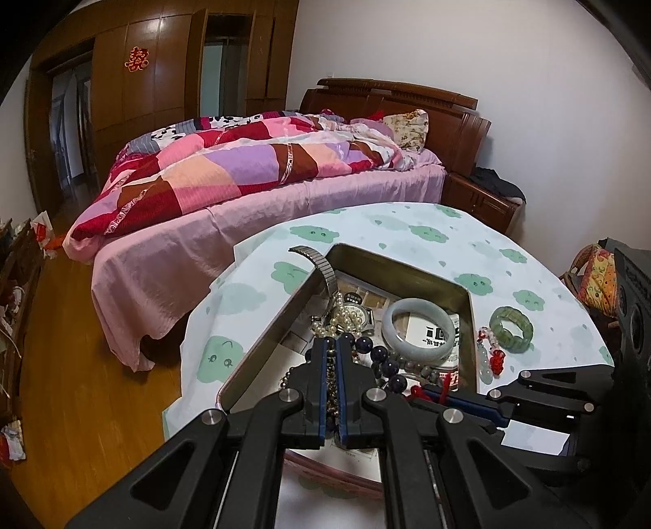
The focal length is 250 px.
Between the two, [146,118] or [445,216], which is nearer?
[445,216]

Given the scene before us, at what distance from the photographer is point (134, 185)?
605 millimetres

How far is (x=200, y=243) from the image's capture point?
67.5cm

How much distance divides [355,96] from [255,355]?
2.530m

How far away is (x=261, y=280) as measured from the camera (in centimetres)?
25.6

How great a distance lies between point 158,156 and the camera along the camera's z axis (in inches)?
30.49

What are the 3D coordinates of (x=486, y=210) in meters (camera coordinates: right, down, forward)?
(1.012, -0.447, 1.327)

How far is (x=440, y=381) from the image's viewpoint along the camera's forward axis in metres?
0.182

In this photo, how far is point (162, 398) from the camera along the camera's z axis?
0.665 metres

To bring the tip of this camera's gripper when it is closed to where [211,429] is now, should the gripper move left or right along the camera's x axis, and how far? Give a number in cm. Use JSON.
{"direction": "left", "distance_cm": 3.4}

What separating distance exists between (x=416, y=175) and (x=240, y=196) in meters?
1.035

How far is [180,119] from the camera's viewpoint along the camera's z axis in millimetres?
2128

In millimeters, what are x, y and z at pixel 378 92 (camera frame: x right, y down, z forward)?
(460, -1719, 1793)

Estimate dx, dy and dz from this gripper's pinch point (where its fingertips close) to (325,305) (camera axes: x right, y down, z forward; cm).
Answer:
(-0.3, -1.1, 11.2)

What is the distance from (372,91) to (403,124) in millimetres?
719

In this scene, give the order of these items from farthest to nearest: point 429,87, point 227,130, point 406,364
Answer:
point 429,87
point 227,130
point 406,364

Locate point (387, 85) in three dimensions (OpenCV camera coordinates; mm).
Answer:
(524, -1713, 1666)

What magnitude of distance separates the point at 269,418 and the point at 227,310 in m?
0.173

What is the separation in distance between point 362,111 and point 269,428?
94.95 inches

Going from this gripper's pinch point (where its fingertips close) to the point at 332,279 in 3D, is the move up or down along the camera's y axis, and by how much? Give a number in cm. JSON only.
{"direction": "up", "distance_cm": 3.6}

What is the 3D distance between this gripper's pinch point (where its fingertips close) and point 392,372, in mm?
64

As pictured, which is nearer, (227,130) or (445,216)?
(445,216)

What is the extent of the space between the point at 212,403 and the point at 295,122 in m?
1.418

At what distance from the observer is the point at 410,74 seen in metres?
1.562

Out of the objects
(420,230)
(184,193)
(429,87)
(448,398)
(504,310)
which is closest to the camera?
(448,398)

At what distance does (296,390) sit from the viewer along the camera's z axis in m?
0.081

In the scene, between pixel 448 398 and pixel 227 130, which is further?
pixel 227 130
